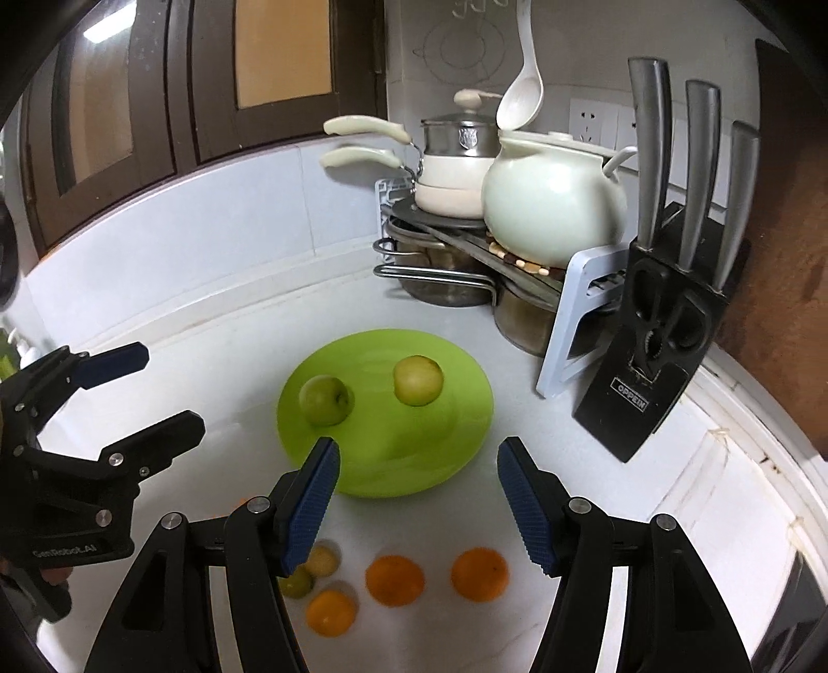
### When carrying the green plate located at (398,449) past obstacles, does the arm need more clearance than with the yellow fruit located at (418,377)?
yes

### Answer false or true: the green plate located at (398,449) would be the longer one if set beside the yellow fruit located at (418,377).
true

### Supposing the image were spun a quarter turn twice, would the black knife block located at (625,405) lie to the left or right of the yellow fruit located at (418,377)?
left

### Splitting the photo down the middle, which half would be safe to throw away if the black knife block located at (625,405) is needed, right or left?
left

